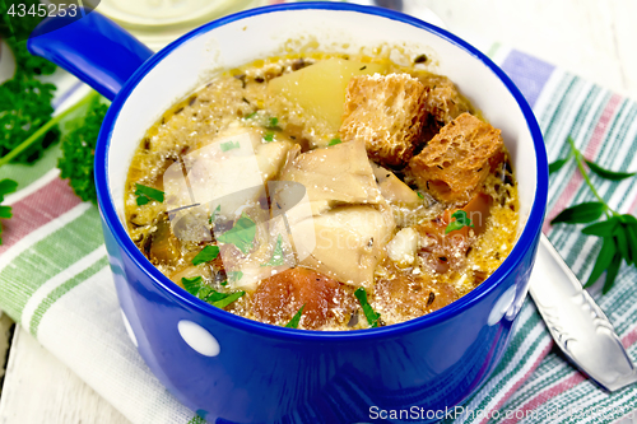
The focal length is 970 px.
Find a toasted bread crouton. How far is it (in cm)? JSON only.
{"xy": [458, 159], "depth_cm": 28.1}
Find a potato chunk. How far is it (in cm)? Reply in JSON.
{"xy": [321, 88], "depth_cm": 30.4}
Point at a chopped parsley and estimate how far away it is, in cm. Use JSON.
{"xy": [209, 292], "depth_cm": 25.9}
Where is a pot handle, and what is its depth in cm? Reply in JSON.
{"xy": [89, 50], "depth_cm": 29.0}
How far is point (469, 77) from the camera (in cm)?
29.6
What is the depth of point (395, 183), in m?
0.28
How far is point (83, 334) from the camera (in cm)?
30.9
